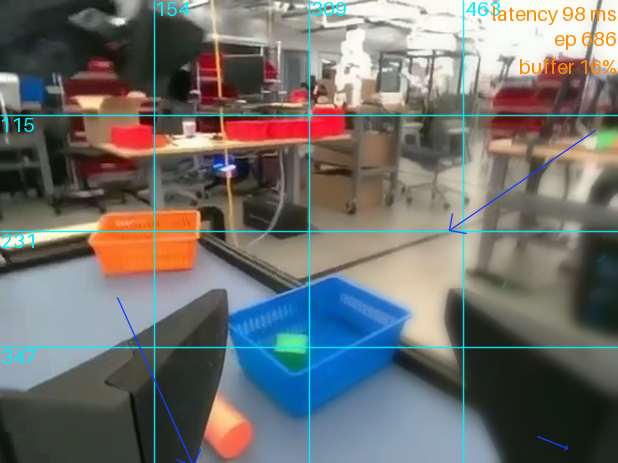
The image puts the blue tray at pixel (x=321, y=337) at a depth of 0.4 m.
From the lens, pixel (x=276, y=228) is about 3.2 m away.
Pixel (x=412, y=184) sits 4.5 m from the camera.
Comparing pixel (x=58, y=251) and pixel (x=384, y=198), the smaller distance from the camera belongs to pixel (x=58, y=251).
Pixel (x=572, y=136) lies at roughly 2.6 m from the camera.
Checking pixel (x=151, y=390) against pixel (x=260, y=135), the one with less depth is pixel (x=151, y=390).
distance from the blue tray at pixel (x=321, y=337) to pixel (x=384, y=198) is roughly 3.8 m
